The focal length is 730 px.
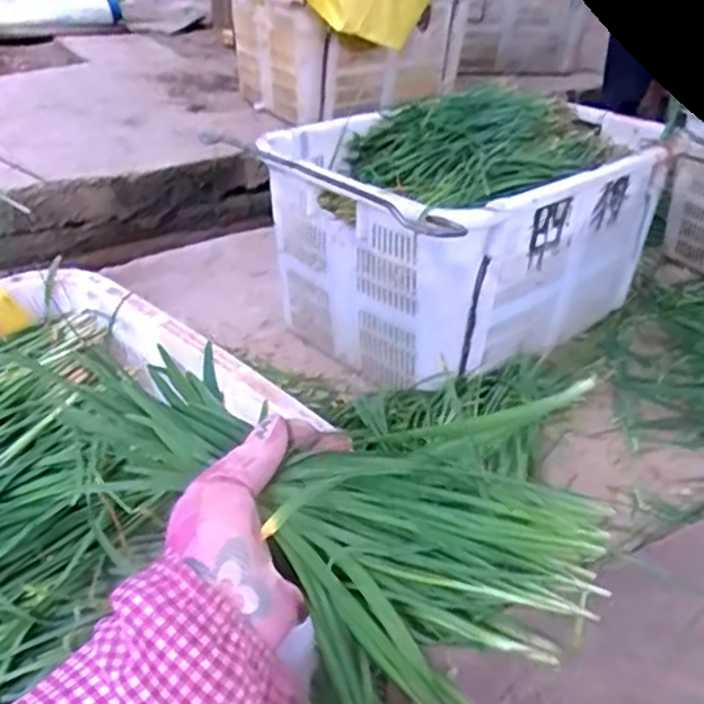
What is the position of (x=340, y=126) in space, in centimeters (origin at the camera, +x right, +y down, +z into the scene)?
(-2.0, -40.1, 130.3)

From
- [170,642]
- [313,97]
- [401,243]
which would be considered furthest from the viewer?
[313,97]

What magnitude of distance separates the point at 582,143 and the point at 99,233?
117.4cm

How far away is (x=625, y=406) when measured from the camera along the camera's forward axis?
1222 mm

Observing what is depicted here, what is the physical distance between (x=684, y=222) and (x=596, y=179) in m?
0.541

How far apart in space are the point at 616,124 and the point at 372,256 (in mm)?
621

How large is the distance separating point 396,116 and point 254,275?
17.75 inches

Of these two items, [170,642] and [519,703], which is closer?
[170,642]

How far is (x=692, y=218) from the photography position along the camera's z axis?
1.525 m

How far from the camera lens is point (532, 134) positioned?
129.1 cm

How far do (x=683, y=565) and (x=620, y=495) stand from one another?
1.303 ft

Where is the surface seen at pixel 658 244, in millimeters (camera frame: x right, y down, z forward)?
(694, -242, 1654)

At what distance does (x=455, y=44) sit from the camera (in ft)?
7.306

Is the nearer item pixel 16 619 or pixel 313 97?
pixel 16 619

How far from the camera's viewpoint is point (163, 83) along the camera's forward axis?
2.262 metres

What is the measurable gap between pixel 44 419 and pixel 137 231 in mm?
1333

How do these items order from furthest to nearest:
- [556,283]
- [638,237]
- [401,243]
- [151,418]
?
[638,237] → [556,283] → [401,243] → [151,418]

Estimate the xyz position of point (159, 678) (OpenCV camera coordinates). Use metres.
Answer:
(-0.075, 0.127, 0.284)

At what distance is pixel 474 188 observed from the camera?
44.86 inches

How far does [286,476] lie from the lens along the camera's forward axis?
37.4cm

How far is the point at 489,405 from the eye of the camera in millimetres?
1091

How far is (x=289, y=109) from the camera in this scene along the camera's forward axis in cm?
216.1

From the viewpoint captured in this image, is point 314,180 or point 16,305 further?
point 314,180
